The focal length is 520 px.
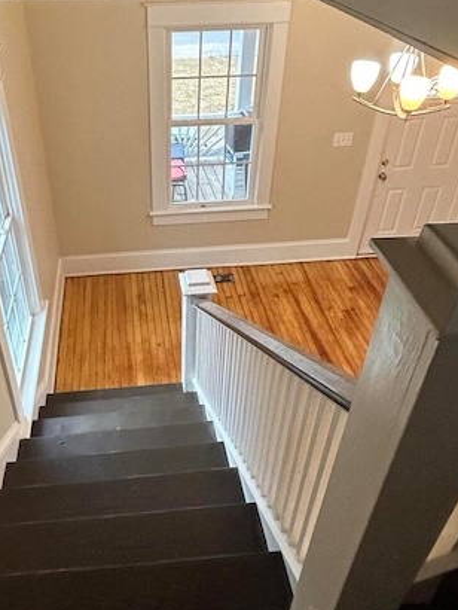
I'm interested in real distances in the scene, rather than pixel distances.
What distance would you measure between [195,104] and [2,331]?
2.32m

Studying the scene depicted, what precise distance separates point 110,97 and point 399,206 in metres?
2.62

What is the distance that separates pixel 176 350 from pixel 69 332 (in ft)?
2.83

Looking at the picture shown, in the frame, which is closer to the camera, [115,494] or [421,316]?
[421,316]

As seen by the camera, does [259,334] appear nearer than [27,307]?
Yes

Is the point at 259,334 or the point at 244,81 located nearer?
the point at 259,334

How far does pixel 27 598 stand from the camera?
5.25ft

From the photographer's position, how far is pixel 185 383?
11.4 ft

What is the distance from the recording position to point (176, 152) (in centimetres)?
406

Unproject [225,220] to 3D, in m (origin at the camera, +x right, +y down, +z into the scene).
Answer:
(-0.05, -0.75, 4.43)

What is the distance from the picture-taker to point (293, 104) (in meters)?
3.84

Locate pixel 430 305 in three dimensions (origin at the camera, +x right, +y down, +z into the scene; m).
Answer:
(0.24, -0.01, 0.69)

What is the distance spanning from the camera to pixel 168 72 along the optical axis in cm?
349

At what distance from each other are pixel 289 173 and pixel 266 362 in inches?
113

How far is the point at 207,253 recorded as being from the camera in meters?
4.59

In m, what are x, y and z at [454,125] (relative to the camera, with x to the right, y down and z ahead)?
(1.74, -1.44, 4.18)

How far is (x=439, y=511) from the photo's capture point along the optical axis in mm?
989

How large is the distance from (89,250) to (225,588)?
3.22m

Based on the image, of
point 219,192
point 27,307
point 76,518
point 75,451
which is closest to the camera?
point 76,518

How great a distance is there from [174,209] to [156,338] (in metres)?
1.08

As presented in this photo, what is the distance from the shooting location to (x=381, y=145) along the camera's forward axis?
423cm

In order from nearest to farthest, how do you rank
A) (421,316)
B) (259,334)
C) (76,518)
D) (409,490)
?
(421,316)
(409,490)
(259,334)
(76,518)

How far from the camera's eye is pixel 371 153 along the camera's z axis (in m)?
4.26
